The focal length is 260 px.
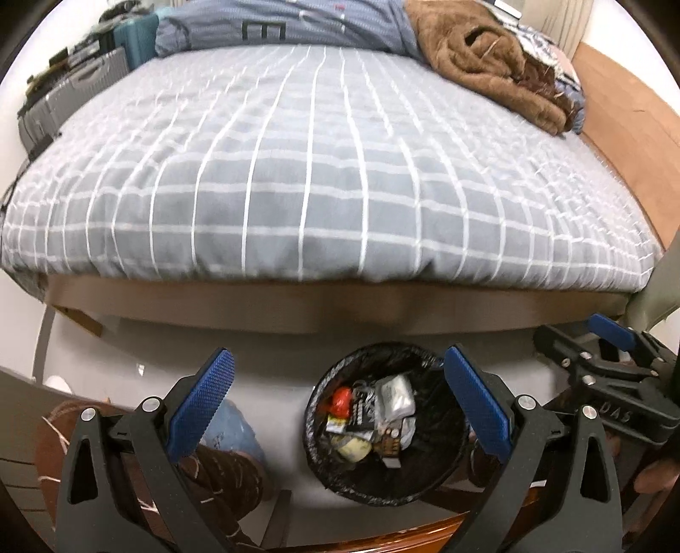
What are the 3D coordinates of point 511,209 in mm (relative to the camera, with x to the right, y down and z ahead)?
(187, -75, 229)

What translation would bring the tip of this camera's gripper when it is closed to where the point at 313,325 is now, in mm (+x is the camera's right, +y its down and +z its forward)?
(-36, 33, 249)

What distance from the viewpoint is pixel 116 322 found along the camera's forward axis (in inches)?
23.97

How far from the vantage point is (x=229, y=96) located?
0.290 meters

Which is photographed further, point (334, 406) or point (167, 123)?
point (334, 406)

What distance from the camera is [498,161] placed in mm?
284

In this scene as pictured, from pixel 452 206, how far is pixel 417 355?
27.9 cm

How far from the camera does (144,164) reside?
200 mm

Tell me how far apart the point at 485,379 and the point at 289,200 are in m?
0.183

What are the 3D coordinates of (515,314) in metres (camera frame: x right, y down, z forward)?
(0.314, 0.063, 0.384)

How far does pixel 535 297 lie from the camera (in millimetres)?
325

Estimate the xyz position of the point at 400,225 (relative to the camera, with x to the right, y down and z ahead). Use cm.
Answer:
(5.1, -4.4, 20.8)

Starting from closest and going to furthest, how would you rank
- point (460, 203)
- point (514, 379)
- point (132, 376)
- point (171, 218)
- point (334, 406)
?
1. point (171, 218)
2. point (460, 203)
3. point (334, 406)
4. point (132, 376)
5. point (514, 379)

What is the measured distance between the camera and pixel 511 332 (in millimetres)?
736

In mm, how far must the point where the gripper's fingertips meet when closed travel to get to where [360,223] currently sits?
109

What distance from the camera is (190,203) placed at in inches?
7.62

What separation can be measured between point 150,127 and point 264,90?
0.574ft

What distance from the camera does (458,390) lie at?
91 millimetres

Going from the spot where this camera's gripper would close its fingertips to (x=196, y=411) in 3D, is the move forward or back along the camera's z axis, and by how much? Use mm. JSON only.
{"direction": "back", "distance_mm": 58}

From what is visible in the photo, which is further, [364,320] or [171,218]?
[364,320]

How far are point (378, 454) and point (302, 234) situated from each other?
50.0 centimetres

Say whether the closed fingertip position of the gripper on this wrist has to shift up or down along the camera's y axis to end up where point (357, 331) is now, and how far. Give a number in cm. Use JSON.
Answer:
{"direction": "down", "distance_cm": 4.8}

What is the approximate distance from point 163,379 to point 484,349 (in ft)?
3.072

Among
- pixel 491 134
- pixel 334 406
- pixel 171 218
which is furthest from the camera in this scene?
pixel 334 406

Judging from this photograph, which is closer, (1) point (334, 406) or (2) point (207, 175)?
(2) point (207, 175)

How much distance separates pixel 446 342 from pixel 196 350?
0.695 metres

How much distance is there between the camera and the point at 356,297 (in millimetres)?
306
